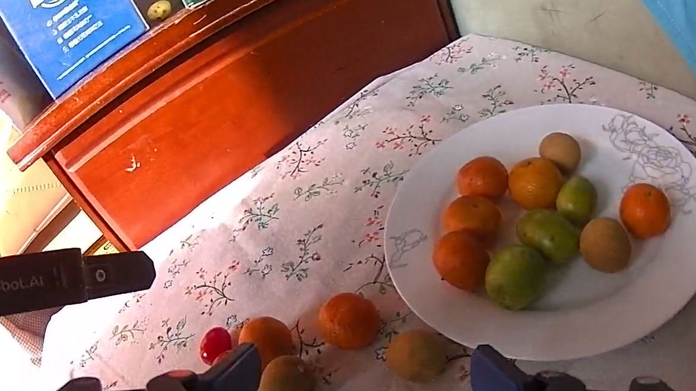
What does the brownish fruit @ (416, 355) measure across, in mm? ~30 mm
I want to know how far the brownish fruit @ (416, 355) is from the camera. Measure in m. ~0.205 m
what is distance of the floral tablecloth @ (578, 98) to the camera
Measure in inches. ~12.2 in
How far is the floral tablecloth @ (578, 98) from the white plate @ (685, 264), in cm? ~18.3 cm
